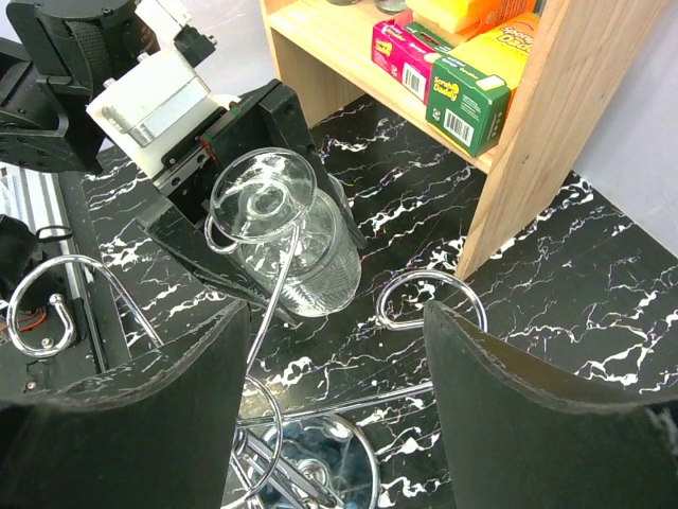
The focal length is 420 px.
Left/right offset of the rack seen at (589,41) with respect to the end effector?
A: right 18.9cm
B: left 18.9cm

A

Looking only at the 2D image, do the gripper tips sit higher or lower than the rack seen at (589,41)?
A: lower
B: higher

A

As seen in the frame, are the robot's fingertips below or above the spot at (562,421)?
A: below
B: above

B

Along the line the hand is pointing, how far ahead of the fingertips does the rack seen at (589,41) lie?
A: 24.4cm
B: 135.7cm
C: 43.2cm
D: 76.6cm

A

